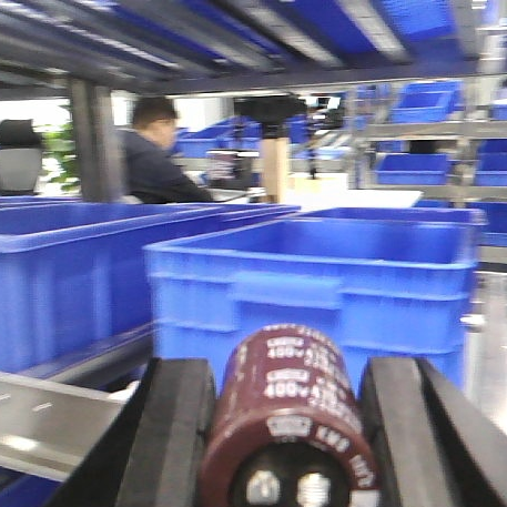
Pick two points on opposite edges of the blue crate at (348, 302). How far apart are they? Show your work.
Physical span: about 28.7 cm
Opposite edges: (153, 297), (467, 306)
Apparent span = sqrt((467 - 153)^2 + (306 - 297)^2) = 314 px
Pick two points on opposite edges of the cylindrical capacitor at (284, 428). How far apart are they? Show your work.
Physical span: about 2.7 cm
Opposite edges: (212, 428), (361, 428)
Apparent span = 361 - 212 = 149 px
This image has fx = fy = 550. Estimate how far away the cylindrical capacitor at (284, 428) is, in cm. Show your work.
Distance from the camera = focal length * physical span / apparent span = 550 * 2.7 / 149 = 10.0 cm
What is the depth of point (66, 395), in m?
0.55
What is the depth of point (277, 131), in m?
2.05
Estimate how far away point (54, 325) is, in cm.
65.1
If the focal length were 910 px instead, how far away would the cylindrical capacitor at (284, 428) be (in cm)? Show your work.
Distance from the camera = focal length * physical span / apparent span = 910 * 2.7 / 149 = 16.5 cm
